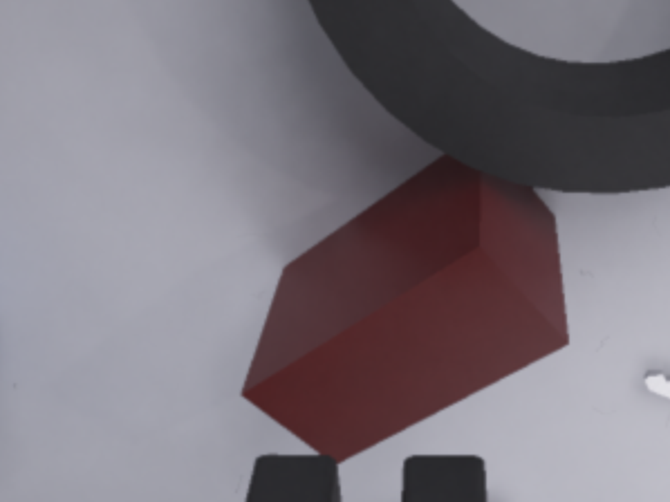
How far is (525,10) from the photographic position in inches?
5.95

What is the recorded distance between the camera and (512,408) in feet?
0.702

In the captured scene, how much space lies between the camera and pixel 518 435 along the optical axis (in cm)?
22.0

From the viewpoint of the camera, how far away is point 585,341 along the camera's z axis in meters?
0.196

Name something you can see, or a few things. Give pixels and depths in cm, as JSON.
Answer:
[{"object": "block", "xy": [411, 310], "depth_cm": 14.2}]

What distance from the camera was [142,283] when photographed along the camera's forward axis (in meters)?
0.207

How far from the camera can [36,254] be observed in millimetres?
207

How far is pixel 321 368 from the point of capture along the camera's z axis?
0.505 feet
